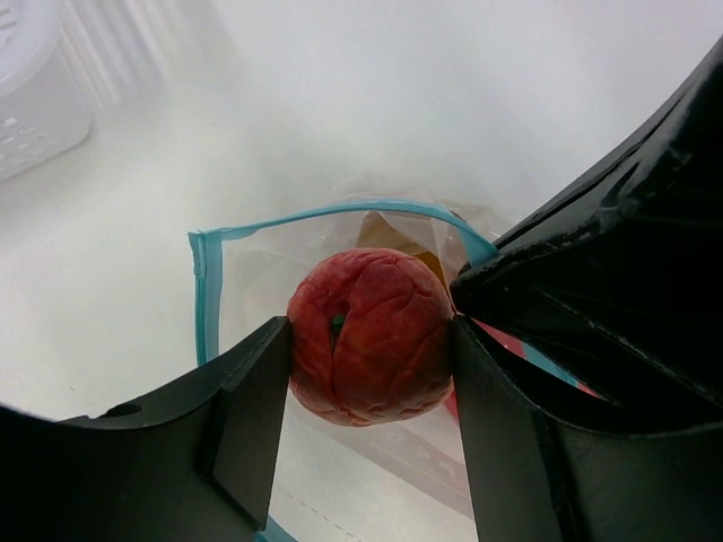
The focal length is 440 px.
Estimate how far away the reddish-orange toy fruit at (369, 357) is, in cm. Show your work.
Real size ≈ 5.6 cm
Edges: (369, 248), (369, 424)
Apparent size = 424 − 248 = 176 px
Depth = focal length × real size ÷ apparent size = 440 × 5.6 ÷ 176 = 14.0 cm
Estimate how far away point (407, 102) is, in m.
0.275
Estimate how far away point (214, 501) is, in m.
0.077
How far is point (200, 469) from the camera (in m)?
0.071
